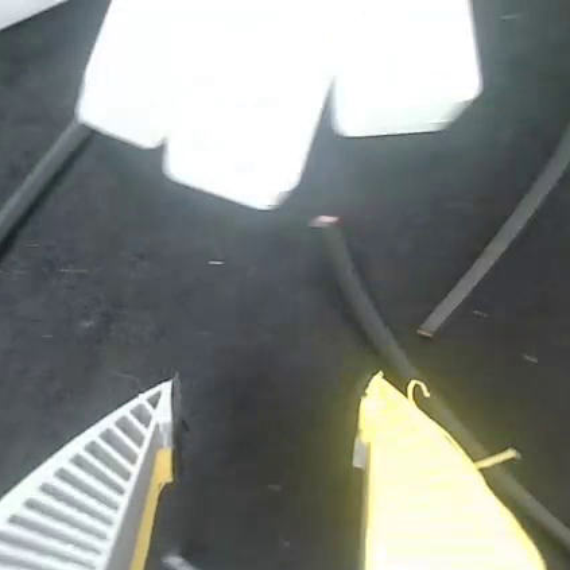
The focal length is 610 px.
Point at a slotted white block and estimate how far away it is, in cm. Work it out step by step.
Location: (408, 74)
Endpoints: (337, 68), (479, 68)
Size in pixels = 479 - 337 = 142 px
Actual size: about 3.4 cm
Depth = focal length * actual size / size in pixels = 610 * 3.4 / 142 = 14.6 cm
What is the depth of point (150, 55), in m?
0.13
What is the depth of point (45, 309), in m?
0.15
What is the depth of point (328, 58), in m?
0.14
